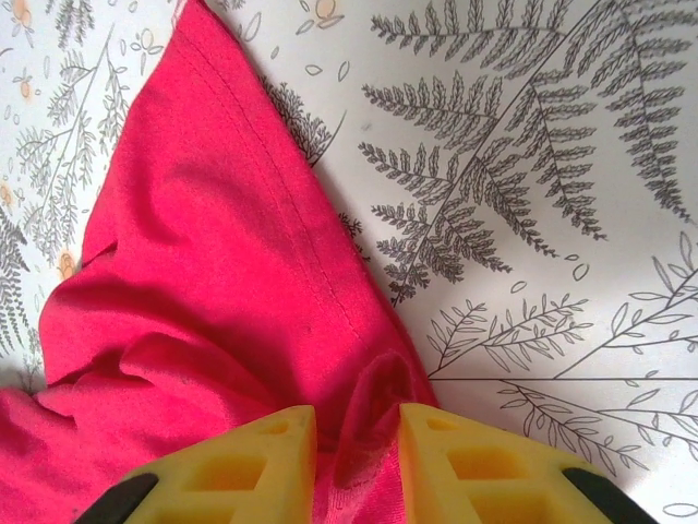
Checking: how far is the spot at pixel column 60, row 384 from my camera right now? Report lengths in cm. roughly 25.4 centimetres
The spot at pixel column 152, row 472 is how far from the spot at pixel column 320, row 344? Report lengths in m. roughly 0.093 metres
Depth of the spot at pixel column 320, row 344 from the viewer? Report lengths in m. roughly 0.155 metres
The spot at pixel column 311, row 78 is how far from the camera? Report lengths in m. roughly 0.146 metres
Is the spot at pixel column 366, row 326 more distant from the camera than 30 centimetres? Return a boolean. false
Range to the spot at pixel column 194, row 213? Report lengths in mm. roughly 177 millimetres
